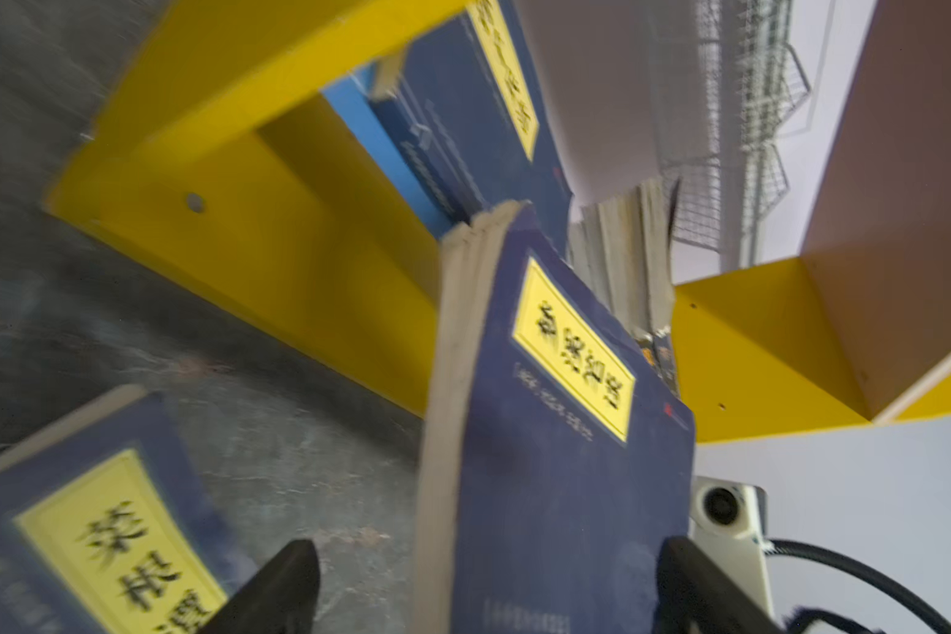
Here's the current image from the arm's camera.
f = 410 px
the cover @ [553, 507] side relative to gripper (left/right) - right
